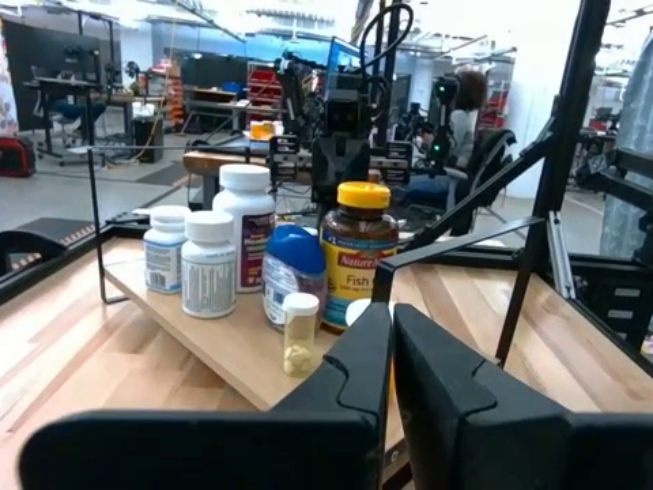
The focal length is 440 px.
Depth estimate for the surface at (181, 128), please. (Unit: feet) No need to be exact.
17
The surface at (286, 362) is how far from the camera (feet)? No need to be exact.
1
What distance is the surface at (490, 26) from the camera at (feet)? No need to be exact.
14
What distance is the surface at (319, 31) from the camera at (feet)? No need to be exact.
16
